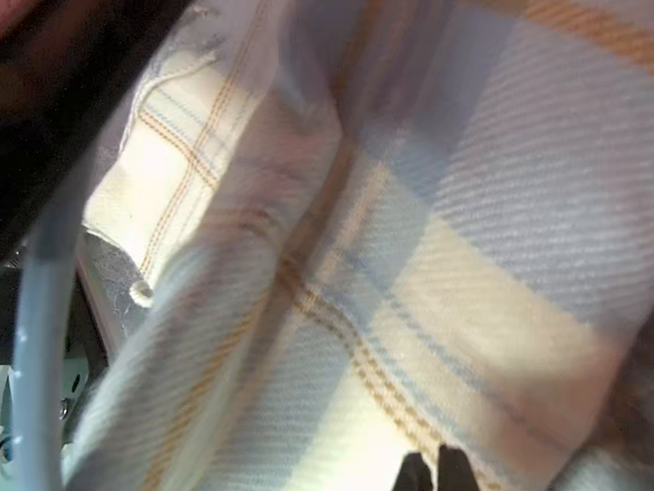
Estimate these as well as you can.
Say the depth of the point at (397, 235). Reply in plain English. 5.2 inches, roughly.
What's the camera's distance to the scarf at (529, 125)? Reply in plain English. The depth is 4.1 inches.
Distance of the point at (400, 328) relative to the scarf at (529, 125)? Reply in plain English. They're about 2.4 inches apart.
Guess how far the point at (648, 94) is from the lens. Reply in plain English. Approximately 3.6 inches.
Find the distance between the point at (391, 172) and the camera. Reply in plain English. About 5.2 inches from the camera.
